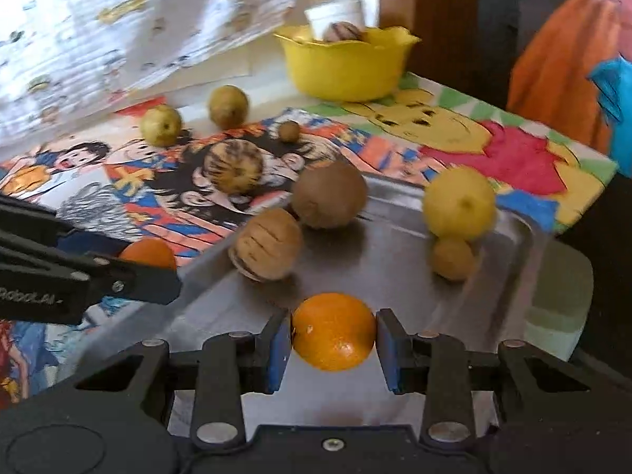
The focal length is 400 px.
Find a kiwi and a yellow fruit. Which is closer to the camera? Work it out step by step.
Kiwi: at (330, 192), depth: about 27.8 cm
Yellow fruit: at (459, 201), depth: about 24.9 cm
Comparison: 24.9 < 27.8
Closer to the camera: yellow fruit
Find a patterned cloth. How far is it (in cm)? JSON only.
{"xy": [101, 177], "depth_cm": 35.8}
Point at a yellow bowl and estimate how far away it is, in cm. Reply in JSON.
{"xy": [345, 70], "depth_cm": 49.5}
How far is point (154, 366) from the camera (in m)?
0.075
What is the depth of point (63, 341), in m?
0.202
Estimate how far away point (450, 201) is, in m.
0.254
